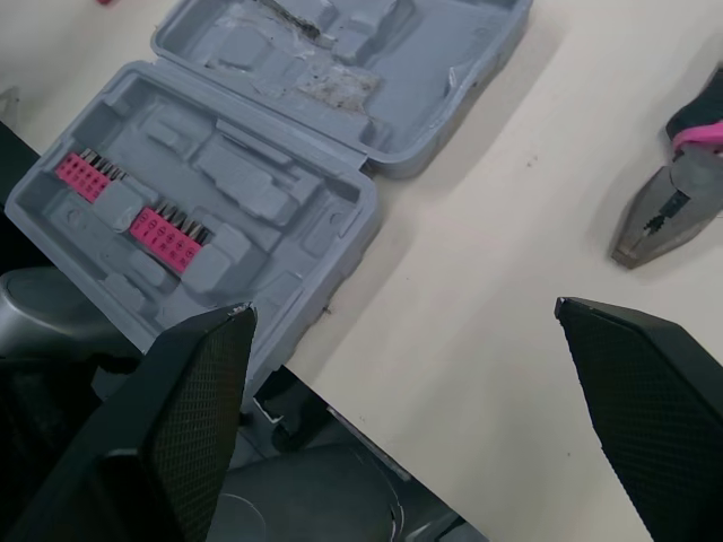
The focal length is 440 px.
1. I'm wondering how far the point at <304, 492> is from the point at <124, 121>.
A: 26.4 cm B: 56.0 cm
A
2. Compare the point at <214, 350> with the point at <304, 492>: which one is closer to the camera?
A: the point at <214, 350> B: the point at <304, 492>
A
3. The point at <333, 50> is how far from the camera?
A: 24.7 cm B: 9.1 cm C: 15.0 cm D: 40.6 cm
A
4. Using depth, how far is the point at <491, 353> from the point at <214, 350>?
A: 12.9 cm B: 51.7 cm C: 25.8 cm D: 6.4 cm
A
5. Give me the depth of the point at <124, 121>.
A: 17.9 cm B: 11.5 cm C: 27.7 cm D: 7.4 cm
C
